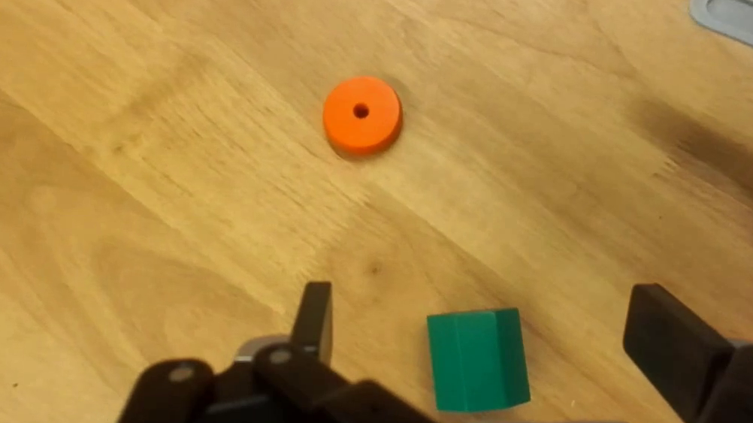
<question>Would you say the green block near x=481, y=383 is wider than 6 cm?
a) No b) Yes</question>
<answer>a</answer>
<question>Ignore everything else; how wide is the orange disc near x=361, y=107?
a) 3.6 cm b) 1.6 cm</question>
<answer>a</answer>
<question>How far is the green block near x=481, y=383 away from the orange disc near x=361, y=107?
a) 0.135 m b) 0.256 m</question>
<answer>a</answer>
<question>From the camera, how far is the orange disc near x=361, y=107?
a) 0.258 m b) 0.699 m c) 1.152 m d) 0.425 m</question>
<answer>a</answer>
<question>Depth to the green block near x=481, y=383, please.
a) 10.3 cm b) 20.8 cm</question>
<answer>b</answer>
